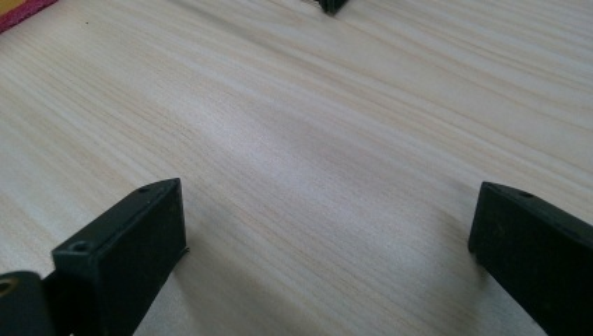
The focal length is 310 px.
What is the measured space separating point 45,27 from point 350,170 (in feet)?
0.524

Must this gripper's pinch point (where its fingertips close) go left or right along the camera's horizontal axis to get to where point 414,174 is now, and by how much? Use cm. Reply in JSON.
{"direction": "right", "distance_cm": 3.3}

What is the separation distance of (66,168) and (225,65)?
7.3cm

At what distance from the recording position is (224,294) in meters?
0.091

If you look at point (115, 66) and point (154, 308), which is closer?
point (154, 308)

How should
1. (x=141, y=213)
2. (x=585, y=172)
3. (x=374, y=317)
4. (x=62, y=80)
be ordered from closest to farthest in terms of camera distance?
(x=141, y=213) < (x=374, y=317) < (x=585, y=172) < (x=62, y=80)

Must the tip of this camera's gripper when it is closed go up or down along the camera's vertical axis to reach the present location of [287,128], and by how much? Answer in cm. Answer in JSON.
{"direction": "up", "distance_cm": 2.2}

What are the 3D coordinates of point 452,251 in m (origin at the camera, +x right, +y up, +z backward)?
(0.050, -0.027, -0.096)

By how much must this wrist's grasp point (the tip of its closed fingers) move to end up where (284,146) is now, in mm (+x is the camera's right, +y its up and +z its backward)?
(-13, 15, -1)

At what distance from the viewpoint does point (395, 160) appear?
0.111 metres

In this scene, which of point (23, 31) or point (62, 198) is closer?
point (62, 198)

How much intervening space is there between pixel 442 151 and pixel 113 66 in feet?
0.464

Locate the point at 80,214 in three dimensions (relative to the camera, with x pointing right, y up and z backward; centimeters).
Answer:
(-7.3, -1.6, -10.3)

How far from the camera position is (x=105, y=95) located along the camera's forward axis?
126mm

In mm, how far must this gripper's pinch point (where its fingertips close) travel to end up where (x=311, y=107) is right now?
32

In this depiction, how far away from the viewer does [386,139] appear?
0.376 feet

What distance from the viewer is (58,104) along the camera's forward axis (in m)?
0.124

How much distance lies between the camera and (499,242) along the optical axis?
74mm

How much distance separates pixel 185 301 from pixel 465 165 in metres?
0.104

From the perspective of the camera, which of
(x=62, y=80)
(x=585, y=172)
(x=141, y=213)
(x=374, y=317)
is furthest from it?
(x=62, y=80)

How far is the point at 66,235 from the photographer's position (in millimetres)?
99

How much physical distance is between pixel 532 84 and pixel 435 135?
5.2 centimetres

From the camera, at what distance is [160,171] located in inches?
4.32

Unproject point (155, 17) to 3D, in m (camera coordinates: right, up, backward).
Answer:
(-0.068, 0.073, -0.147)

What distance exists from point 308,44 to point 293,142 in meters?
0.052

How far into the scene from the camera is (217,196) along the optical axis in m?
0.105

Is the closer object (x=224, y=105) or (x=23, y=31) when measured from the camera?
(x=224, y=105)
